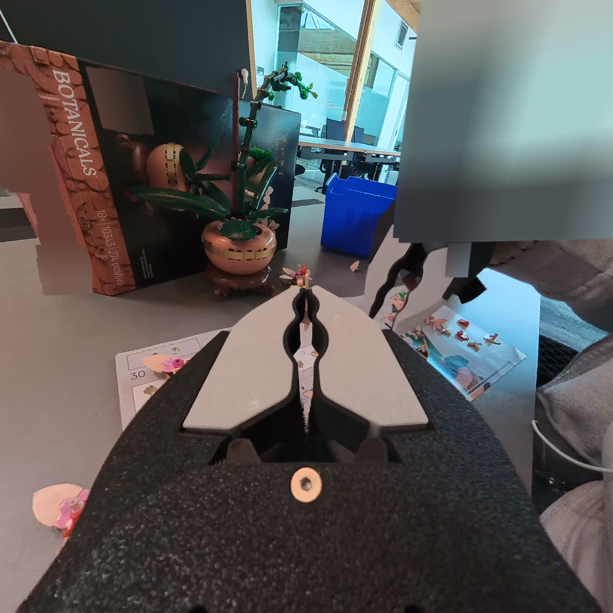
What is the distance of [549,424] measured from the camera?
24.5 cm

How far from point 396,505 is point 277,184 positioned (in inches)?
15.12

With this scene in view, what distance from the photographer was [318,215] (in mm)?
659

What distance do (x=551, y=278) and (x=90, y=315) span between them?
433mm

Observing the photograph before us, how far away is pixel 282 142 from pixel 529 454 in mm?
410

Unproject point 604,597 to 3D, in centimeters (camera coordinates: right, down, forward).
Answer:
(15.0, 14.7, 13.0)

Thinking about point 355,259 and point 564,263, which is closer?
point 564,263

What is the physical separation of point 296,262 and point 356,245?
0.12 m

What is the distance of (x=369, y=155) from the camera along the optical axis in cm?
326.3

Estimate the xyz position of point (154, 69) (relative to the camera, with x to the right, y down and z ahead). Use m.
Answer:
(-0.177, -0.275, 0.299)

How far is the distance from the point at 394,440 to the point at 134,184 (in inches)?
11.52

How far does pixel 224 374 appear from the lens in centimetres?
7.9

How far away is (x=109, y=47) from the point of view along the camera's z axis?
0.876 feet

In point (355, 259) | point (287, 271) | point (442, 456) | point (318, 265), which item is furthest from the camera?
point (355, 259)

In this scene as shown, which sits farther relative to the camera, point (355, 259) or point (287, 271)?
point (355, 259)

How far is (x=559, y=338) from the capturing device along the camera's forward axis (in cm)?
43.1

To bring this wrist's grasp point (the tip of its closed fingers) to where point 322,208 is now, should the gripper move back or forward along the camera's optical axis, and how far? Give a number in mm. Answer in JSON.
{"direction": "forward", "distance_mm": 592}

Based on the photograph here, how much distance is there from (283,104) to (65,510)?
18.740ft

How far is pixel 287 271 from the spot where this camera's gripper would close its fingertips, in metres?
0.22

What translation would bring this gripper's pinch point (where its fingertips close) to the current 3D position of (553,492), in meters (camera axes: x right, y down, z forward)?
(0.179, 0.144, 0.042)

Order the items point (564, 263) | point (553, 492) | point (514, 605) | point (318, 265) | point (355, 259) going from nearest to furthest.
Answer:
point (514, 605)
point (553, 492)
point (564, 263)
point (318, 265)
point (355, 259)

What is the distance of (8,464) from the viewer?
14.1 cm

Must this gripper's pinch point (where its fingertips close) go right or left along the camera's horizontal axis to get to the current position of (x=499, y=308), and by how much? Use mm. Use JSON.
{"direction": "right", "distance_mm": 299}

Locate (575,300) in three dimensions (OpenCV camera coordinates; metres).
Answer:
(0.253, -0.005, 0.242)

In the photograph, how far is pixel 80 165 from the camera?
20.7 cm

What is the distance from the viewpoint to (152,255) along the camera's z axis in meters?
0.28

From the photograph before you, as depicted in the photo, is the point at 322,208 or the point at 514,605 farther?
the point at 322,208
